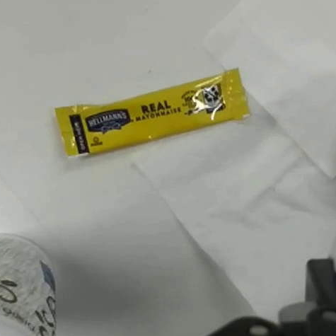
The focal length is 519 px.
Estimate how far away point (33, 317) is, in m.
0.24
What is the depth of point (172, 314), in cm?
36.4
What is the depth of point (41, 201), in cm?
31.5
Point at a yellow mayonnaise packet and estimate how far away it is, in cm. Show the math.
Position in the image: (154, 112)
Edge pixels: (61, 134), (245, 93)
Size in the image = √((245 − 61)² + (134 − 93)²) = 189 px
Actual size ≈ 11.1 cm
Depth = focal length × actual size ÷ size in the image = 519 × 11.1 ÷ 189 = 30.5 cm
